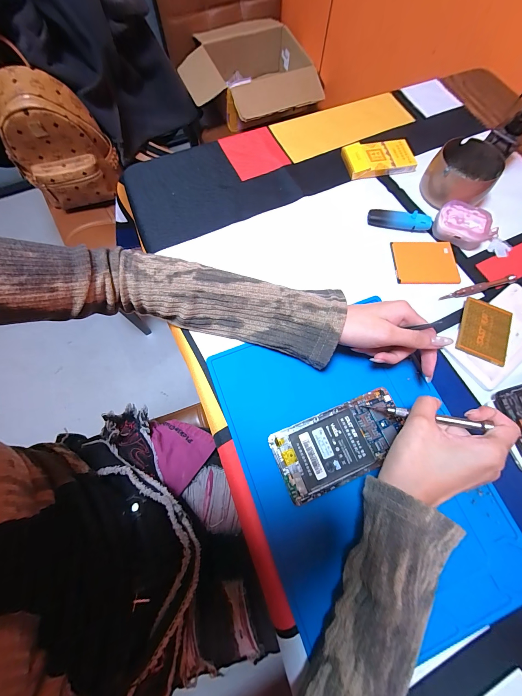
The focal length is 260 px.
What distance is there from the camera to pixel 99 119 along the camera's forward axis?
0.654m

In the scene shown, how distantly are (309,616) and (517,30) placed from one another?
1.748 metres

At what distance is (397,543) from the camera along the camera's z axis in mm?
196

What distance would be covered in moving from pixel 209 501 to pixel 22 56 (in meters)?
0.917

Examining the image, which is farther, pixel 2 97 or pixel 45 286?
pixel 2 97

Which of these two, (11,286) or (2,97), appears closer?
(11,286)

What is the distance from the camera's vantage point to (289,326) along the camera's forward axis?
28.1 centimetres

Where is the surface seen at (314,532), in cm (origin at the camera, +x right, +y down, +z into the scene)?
(5.1, 17.4, 24.8)

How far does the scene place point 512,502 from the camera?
265mm

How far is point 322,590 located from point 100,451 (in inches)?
12.73

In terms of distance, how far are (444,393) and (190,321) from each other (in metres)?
0.299

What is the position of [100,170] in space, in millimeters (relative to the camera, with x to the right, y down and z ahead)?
(-407, -450, 666)

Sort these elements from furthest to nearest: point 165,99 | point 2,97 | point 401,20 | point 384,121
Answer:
point 401,20 → point 165,99 → point 2,97 → point 384,121

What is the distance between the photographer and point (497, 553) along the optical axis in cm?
24.8

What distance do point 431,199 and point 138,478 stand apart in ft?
1.886

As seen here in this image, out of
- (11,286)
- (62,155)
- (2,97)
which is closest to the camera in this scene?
(11,286)

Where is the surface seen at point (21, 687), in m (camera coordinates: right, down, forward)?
(-0.179, 0.255, 0.197)

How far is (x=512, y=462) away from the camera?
275 mm

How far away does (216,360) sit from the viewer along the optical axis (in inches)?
11.99

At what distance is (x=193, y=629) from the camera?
35.9 centimetres

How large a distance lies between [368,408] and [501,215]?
0.354 metres

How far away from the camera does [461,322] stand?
320 mm

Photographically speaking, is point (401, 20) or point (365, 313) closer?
point (365, 313)
